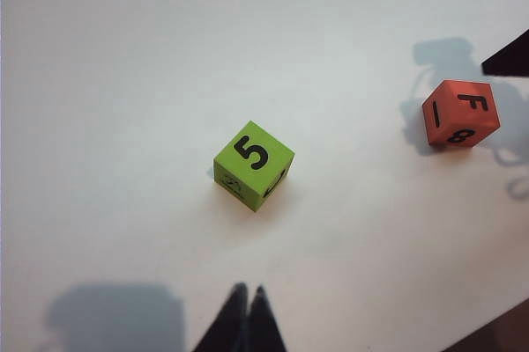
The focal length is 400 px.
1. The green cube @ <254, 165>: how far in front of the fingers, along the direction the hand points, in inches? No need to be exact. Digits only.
9
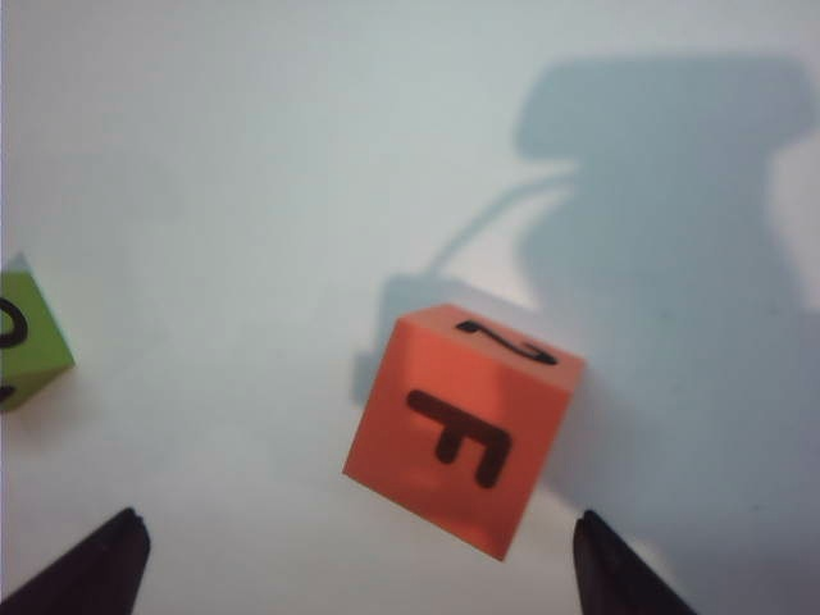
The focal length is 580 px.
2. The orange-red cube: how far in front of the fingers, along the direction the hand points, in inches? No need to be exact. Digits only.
2
